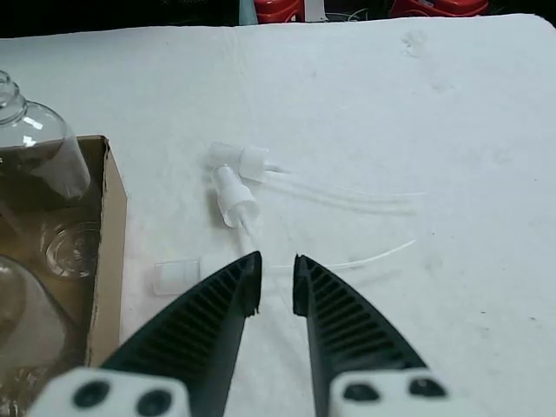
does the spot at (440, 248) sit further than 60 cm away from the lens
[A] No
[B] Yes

A

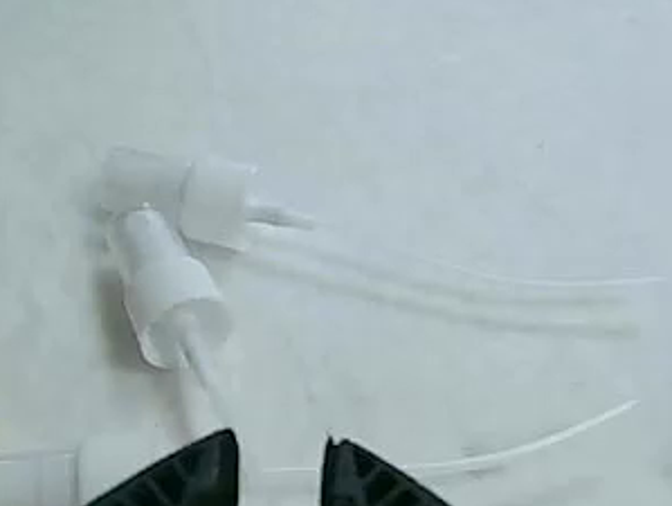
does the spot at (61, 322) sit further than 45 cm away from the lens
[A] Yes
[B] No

B

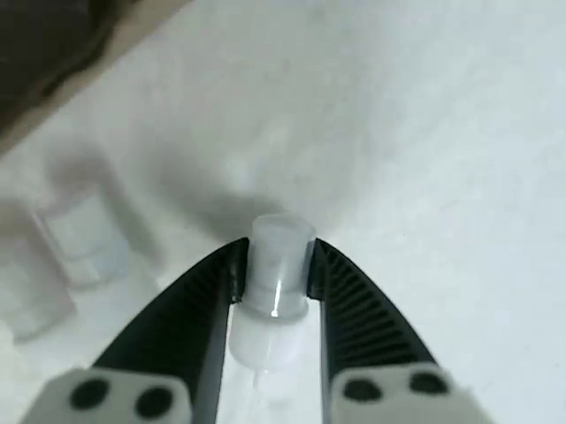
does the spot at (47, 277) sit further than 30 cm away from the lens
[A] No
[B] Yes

A

